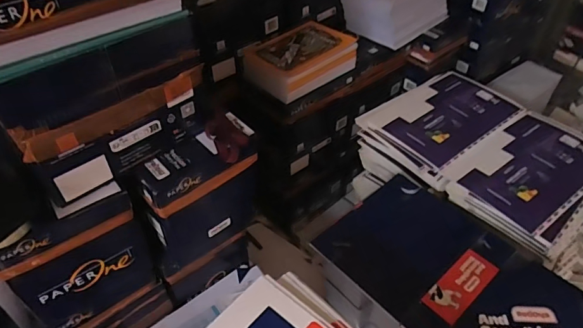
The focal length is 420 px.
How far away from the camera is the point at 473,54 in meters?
1.765

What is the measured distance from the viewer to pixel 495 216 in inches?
42.92

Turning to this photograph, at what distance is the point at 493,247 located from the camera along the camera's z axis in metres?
1.040

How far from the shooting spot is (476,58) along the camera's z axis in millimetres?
1774

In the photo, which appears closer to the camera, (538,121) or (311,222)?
(538,121)

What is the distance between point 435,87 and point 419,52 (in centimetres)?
16.1

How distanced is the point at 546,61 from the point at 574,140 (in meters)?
1.310

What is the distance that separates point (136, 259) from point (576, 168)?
3.917 feet

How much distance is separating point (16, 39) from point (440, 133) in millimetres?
1114

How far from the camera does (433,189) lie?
47.82 inches

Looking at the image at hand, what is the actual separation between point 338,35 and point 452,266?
2.600 ft

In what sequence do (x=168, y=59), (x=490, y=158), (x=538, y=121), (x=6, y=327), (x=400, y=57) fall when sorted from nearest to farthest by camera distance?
(x=168, y=59)
(x=6, y=327)
(x=490, y=158)
(x=538, y=121)
(x=400, y=57)

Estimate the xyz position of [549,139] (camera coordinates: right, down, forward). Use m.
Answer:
(0.790, -0.075, 1.278)

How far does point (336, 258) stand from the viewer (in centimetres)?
103.2

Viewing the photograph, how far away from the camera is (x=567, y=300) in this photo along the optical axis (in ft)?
3.000

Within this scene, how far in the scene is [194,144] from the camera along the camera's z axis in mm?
811

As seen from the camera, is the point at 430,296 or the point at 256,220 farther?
the point at 256,220

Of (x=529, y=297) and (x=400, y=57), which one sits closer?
(x=529, y=297)

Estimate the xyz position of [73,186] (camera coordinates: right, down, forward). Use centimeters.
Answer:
(-36.1, 3.7, 69.2)

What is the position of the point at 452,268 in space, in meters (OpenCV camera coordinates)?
(0.384, 0.249, 0.997)

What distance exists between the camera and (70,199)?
0.692m

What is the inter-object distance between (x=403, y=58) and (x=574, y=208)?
0.774m

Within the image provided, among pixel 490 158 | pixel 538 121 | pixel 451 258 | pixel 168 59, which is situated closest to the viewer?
pixel 168 59
